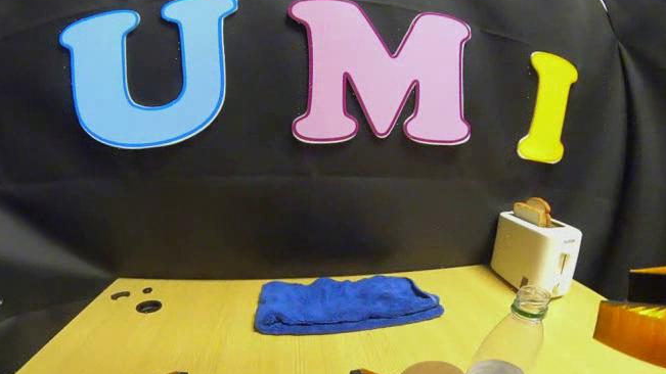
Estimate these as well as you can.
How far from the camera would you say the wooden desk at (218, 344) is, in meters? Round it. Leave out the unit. 0.43
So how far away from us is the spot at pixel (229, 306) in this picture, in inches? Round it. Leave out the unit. 22
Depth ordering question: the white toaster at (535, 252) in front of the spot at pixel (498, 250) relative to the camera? Yes
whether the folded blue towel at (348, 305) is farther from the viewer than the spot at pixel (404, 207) No
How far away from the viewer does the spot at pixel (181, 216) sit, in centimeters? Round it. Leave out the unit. 57
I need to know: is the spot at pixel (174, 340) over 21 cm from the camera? Yes
